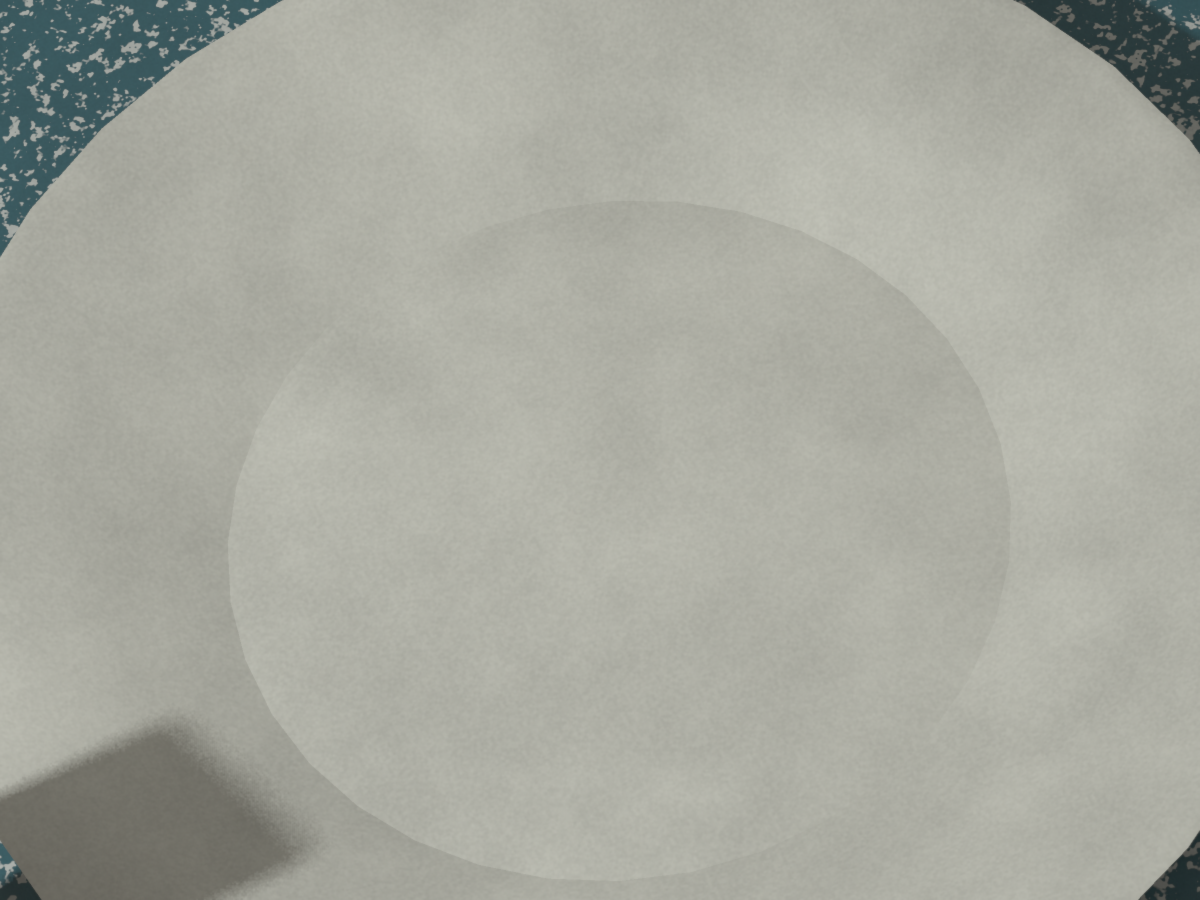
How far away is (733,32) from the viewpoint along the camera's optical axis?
655 millimetres

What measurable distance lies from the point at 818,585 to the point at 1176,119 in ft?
0.365

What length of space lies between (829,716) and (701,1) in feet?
0.441

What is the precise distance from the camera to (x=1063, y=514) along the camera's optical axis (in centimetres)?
60.9

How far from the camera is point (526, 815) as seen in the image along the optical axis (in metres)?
0.593

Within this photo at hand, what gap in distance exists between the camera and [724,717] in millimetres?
599

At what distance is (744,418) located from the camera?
2.058ft

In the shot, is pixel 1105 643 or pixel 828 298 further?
pixel 828 298

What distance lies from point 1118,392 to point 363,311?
0.422 feet

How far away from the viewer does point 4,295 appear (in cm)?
63.2

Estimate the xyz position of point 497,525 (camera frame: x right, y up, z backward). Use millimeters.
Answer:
(-17, -12, -621)

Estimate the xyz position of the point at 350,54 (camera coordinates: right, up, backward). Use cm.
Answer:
(-4.3, 6.8, -65.6)

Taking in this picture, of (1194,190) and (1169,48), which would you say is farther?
(1169,48)

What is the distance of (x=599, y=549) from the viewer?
617mm

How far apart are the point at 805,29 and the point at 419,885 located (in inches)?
6.55

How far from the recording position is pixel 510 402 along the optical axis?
63.3 cm

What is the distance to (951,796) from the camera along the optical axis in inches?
22.97

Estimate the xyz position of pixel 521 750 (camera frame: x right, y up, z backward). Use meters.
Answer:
(-0.012, -0.047, -0.599)

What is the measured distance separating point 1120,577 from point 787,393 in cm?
6.7

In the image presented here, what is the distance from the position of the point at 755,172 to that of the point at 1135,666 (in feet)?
0.385
